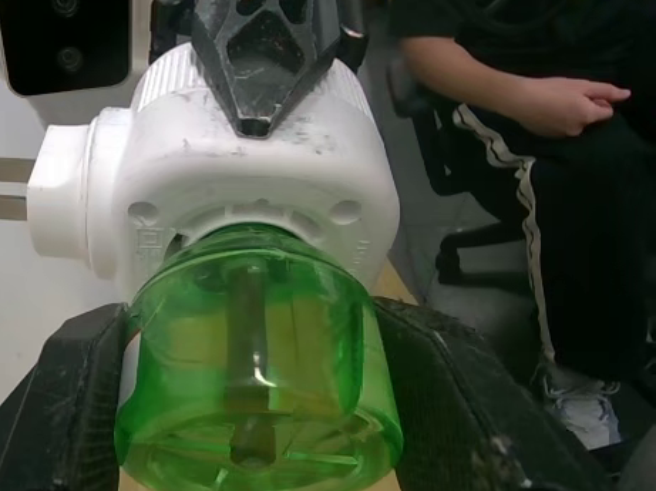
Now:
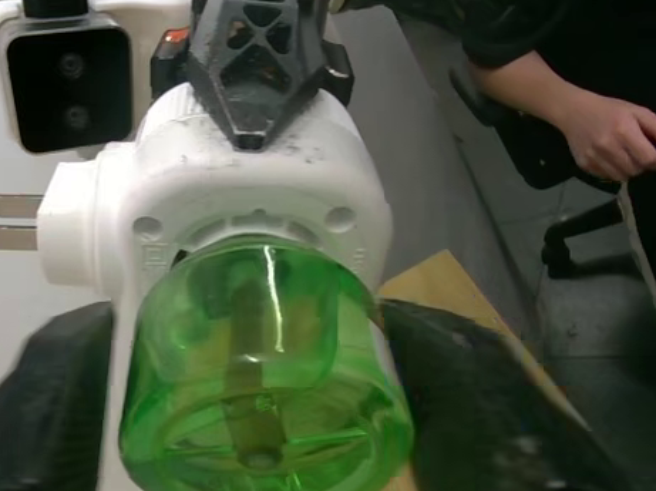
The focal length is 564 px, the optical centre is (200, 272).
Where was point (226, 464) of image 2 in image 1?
moved
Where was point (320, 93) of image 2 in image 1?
moved
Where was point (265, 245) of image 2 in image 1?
moved
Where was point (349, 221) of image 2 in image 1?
moved
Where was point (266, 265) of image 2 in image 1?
moved
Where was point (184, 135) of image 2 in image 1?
moved
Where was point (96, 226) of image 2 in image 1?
moved
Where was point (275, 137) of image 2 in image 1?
moved
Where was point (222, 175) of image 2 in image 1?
moved
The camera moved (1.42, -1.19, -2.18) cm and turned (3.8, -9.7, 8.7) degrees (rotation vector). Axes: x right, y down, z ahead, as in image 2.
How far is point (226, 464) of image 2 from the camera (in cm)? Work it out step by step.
Match in image 1: it moved, so can't triangulate
Depth: about 8.4 cm
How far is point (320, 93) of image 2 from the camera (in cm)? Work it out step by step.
Match in image 1: it moved, so can't triangulate
Depth: about 11.8 cm
